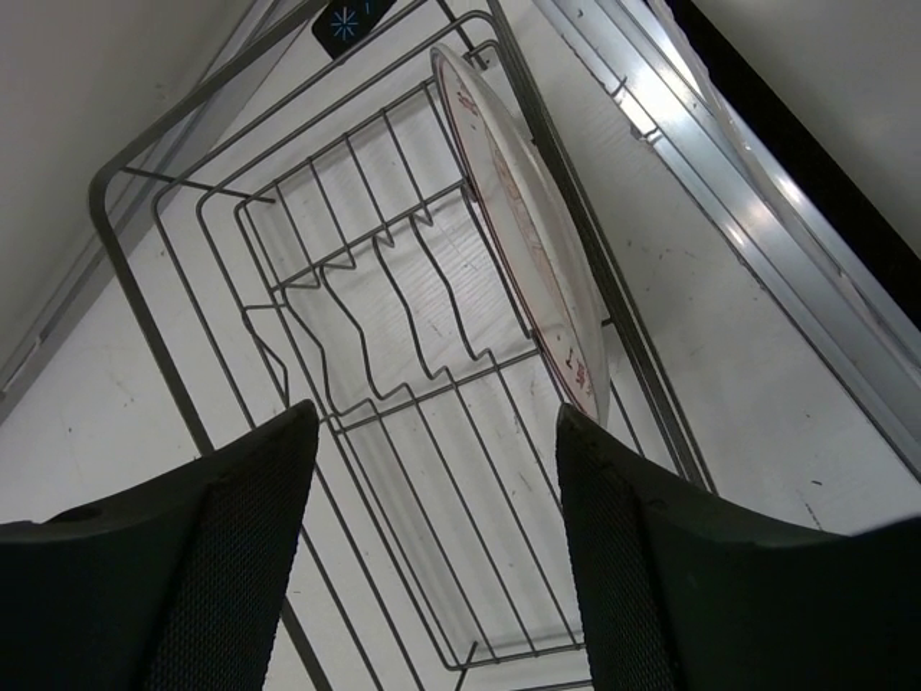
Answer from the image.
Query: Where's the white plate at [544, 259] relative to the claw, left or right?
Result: Right.
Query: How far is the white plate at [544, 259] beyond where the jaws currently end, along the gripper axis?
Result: 54 millimetres.
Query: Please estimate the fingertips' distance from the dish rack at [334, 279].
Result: 272 millimetres.
